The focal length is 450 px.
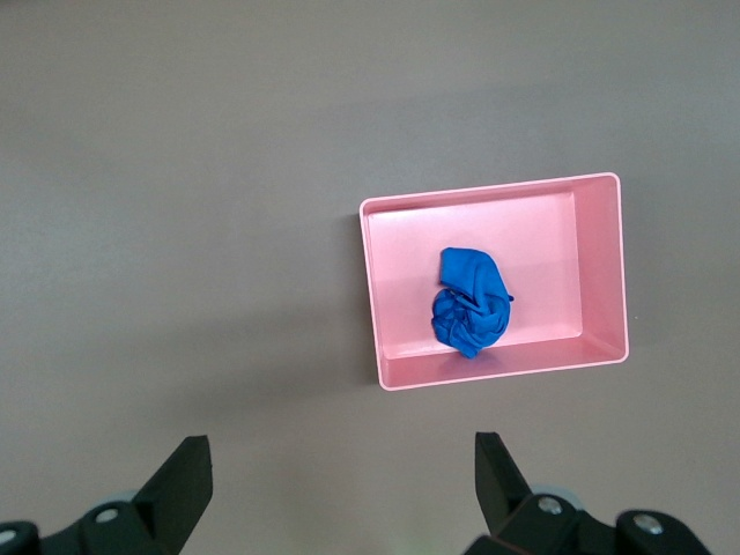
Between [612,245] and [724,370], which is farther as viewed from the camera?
[724,370]

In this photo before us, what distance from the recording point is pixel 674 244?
64.8 centimetres

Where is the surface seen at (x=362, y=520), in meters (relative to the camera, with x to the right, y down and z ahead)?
(-0.016, 0.373, 0.687)

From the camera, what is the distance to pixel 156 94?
60.9 cm

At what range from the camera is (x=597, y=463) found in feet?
2.247

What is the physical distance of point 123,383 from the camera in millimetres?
654

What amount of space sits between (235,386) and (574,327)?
0.509 m

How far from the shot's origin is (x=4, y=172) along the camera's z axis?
2.024ft

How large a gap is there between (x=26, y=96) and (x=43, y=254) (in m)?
0.217

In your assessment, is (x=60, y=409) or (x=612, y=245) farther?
(x=60, y=409)

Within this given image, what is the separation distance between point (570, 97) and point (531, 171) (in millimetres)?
115

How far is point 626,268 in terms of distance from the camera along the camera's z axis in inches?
25.62

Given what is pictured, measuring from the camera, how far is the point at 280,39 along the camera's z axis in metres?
0.605

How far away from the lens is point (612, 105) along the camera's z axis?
624 millimetres

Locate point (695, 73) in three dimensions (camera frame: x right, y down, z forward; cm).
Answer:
(45.3, -28.9, 62.2)

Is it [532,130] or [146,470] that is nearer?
[532,130]

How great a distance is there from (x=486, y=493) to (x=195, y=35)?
671 mm

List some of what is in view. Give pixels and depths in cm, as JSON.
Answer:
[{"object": "pink bin", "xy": [491, 191], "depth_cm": 55.8}, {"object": "blue wad", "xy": [471, 303], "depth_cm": 60.5}]
